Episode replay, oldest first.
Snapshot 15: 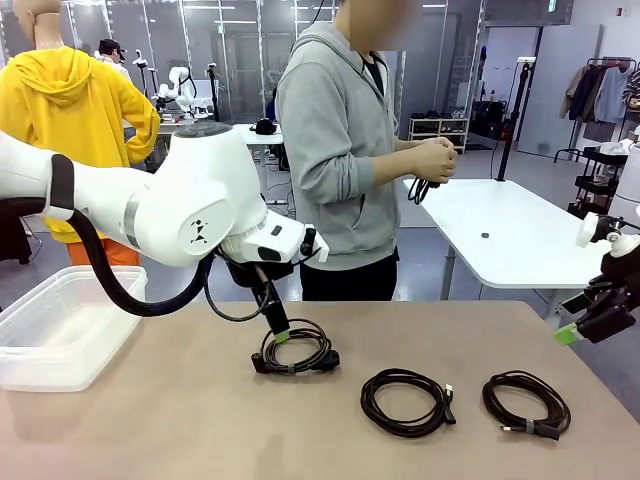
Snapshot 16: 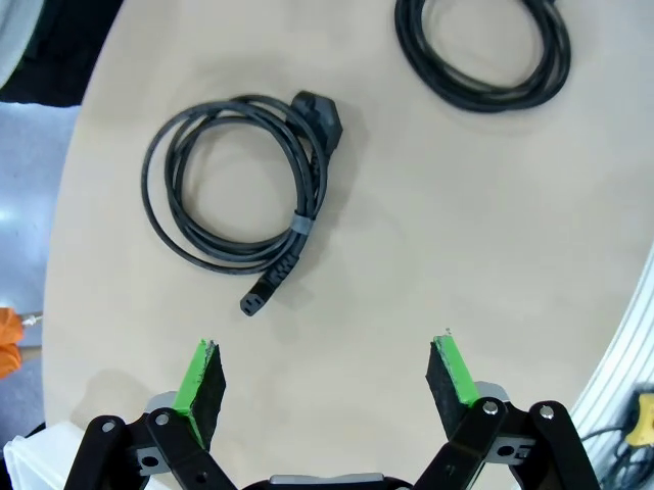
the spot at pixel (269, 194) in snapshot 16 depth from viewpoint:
30.4 centimetres.
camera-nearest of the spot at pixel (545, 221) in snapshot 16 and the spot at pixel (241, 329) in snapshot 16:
The spot at pixel (545, 221) in snapshot 16.
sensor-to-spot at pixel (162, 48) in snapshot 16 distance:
29.9 centimetres.
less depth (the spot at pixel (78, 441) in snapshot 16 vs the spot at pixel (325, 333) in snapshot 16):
The spot at pixel (325, 333) in snapshot 16.
